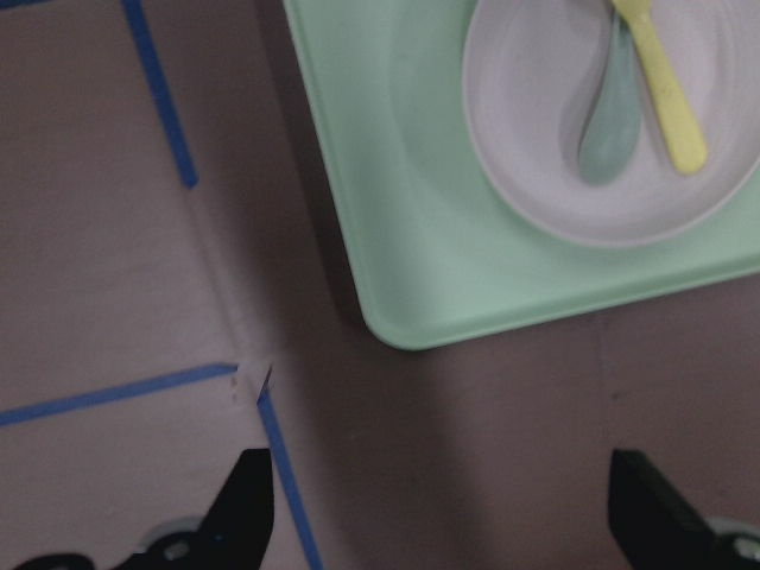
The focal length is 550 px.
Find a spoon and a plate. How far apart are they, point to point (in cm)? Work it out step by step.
Spoon: at (610, 137), depth ≈ 32.4 cm
Plate: at (534, 52), depth ≈ 31.6 cm
Gap in the image plane ≈ 6.6 cm
Depth gap = 32.4 - 31.6 = 0.8 cm
Distance = √(gap in the image plane² + depth gap²) = √(6.6² + 0.8²) = 6.6 cm
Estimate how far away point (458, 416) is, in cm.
37.8
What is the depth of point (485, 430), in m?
0.38
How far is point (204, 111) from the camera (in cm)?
32.0
